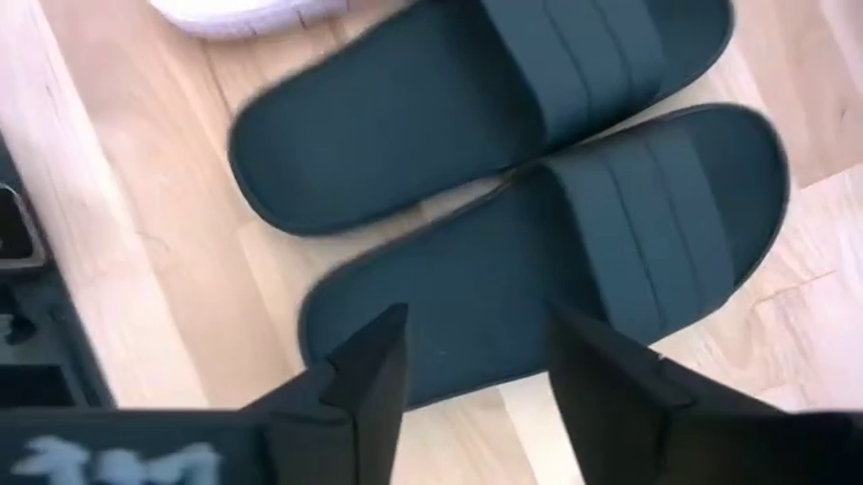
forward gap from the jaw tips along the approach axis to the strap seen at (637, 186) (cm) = 7.7
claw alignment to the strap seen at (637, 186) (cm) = right: 7.2, up: 1.6
